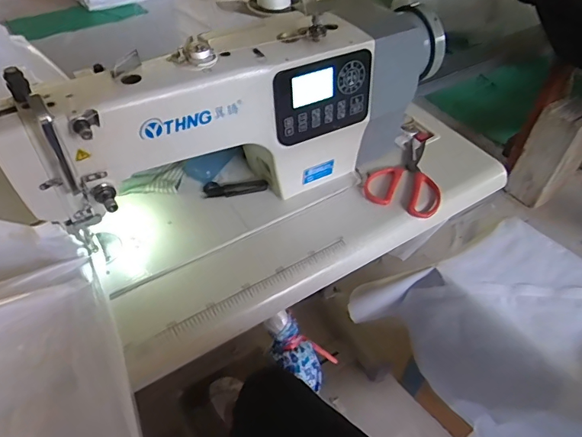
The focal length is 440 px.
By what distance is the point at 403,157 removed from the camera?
781mm

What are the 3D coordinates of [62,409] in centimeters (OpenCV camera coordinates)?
(-23.9, 19.9, 47.1)

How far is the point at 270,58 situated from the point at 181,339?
0.36 m

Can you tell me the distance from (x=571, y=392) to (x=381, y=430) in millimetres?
588

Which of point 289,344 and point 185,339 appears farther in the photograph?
point 289,344

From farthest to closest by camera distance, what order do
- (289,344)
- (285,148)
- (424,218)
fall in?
(289,344) → (424,218) → (285,148)

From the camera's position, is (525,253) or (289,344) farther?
(525,253)

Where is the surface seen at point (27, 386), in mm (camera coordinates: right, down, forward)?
(-281, 178, 480)

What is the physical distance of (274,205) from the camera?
2.283 feet

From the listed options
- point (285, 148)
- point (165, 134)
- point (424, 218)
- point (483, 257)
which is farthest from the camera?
point (483, 257)

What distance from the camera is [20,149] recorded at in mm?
441

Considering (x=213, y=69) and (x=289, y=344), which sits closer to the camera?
(x=213, y=69)

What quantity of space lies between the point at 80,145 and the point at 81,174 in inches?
1.42

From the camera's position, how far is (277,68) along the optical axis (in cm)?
53.4

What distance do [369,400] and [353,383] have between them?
0.208ft

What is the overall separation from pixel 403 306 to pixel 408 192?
406mm

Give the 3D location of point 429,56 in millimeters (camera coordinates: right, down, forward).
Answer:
(215, -250, 684)

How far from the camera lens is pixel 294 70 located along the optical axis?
54.8 cm

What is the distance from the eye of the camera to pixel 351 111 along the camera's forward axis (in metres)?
0.63

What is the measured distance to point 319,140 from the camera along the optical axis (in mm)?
651

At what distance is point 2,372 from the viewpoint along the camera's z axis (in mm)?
485

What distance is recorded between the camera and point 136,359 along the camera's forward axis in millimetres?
515

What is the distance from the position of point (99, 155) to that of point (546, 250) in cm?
85.1
